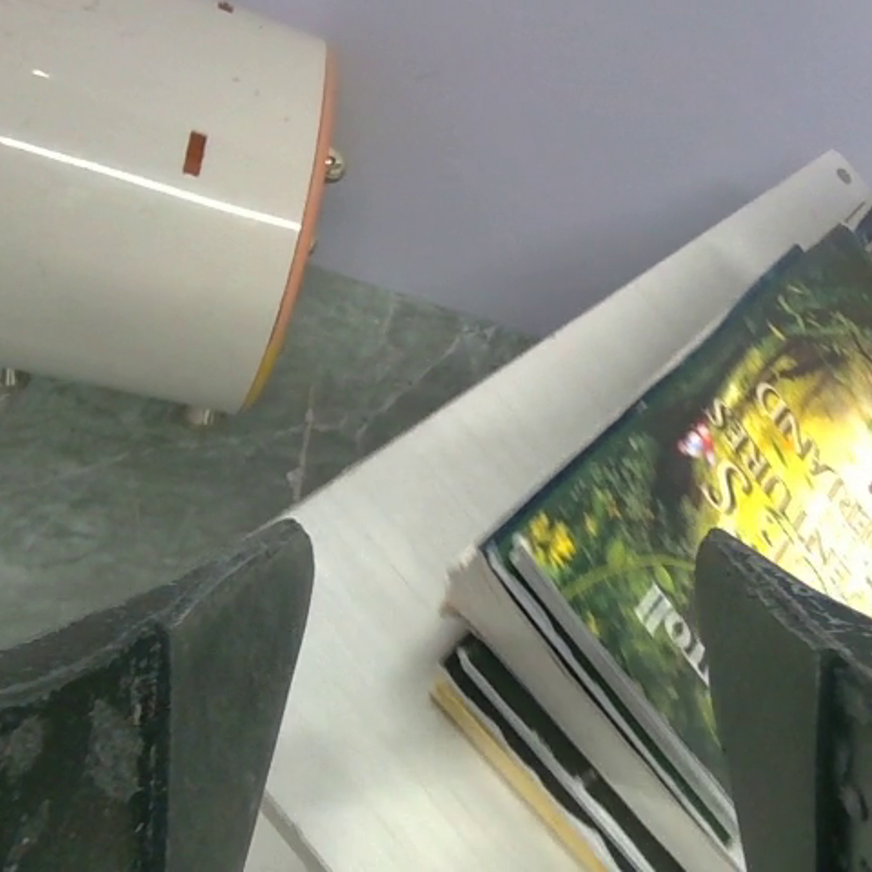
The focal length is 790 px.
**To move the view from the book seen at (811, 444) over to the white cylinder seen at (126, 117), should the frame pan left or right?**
left

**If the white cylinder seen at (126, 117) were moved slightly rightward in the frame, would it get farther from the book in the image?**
no

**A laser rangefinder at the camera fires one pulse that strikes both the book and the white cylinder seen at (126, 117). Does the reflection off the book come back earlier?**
yes

